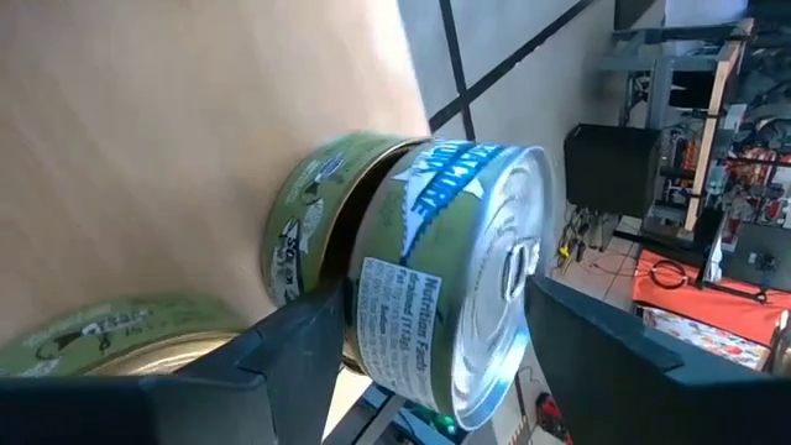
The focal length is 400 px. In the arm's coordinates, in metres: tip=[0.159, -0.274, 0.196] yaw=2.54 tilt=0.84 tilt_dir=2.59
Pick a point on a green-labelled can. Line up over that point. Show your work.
Green-labelled can: at (330, 184)
Where the gripper would land: (443, 292)
Gap right in the picture ≈ -0.008 m
Gap up in the picture ≈ 0.025 m
Picture right, in the arm's axes = (cos(yaw), sin(yaw)) = (cos(2.54), sin(2.54)) = (-0.824, 0.566)
Picture up, in the arm's axes = (-sin(yaw), cos(yaw)) = (-0.566, -0.824)
Move = gap right × picture right + gap up × picture up = -0.008 × (-0.824, 0.566) + 0.025 × (-0.566, -0.824) = (-0.008, -0.025) m
Goal = tip + move = (0.159, -0.274) + (-0.008, -0.025) = (0.151, -0.299) m
Length of the move = √((-0.008)² + (-0.025)²) = 0.026 m
Lined up before the move (within 0.02 m)? 0.026 ≥ 0.02, so no
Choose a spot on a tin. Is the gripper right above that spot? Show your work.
Tin: at (454, 235)
Where the gripper would land: (443, 292)
Gap right in the picture ≈ -0.005 m (measured parallel to the ground, though from here the point appears right of the landing spot)
Gap up in the picture ≈ 0.020 m
Picture right, in the arm's axes = (cos(yaw), sin(yaw)) = (cos(2.54), sin(2.54)) = (-0.824, 0.566)
Picture up, in the arm's axes = (-sin(yaw), cos(yaw)) = (-0.566, -0.824)
Move = gap right × picture right + gap up × picture up = -0.005 × (-0.824, 0.566) + 0.020 × (-0.566, -0.824) = (-0.007, -0.019) m
Goal = tip + move = (0.159, -0.274) + (-0.007, -0.019) = (0.152, -0.293) m
Length of the move = √((-0.007)² + (-0.019)²) = 0.02025 m
Lined up (within 0.02 m)? 0.02025 ≥ 0.02, so no
